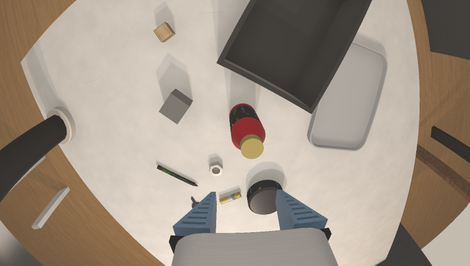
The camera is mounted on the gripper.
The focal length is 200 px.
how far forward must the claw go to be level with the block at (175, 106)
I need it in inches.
Looks like 7.8 in.

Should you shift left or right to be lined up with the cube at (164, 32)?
Left, I think.

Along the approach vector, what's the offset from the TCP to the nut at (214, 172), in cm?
Looks like 23.4 cm.

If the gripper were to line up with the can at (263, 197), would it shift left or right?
I'm going with right.

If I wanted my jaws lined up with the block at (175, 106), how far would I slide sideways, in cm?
10.1 cm left or so.

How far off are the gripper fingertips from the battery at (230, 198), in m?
roughly 0.308 m

